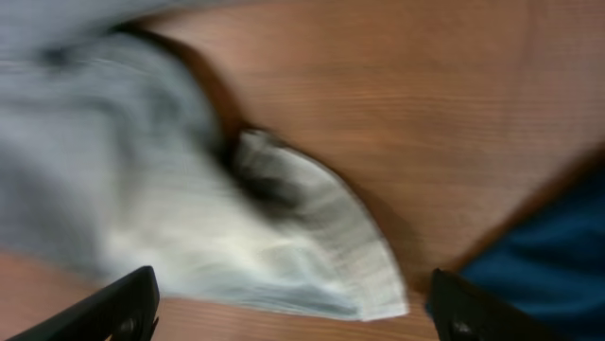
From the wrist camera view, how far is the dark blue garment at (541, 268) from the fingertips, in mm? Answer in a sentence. From the fingertips, the distance to the dark blue garment at (541, 268) comes to 186mm.
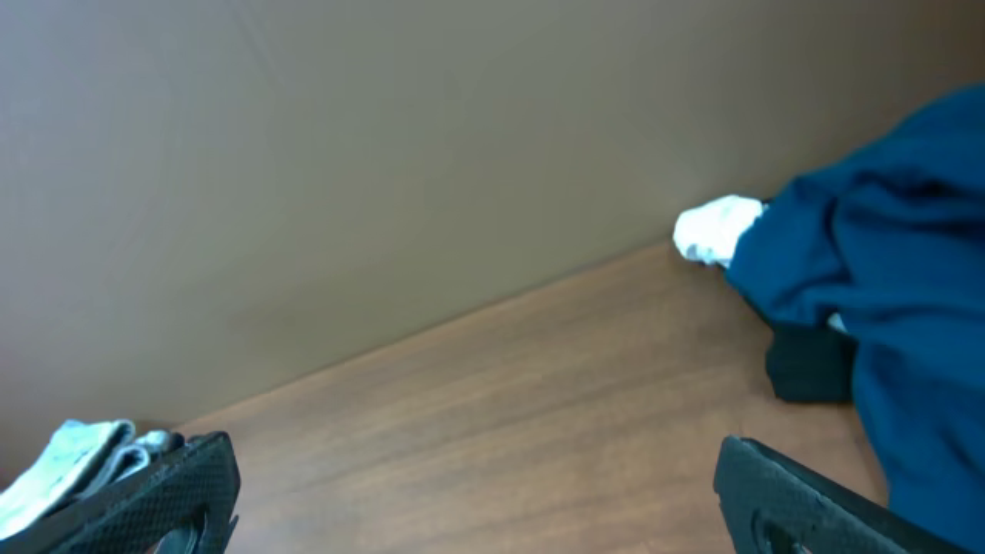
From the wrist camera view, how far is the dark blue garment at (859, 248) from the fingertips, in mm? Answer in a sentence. From the fingertips, the distance to the dark blue garment at (859, 248) comes to 345mm.
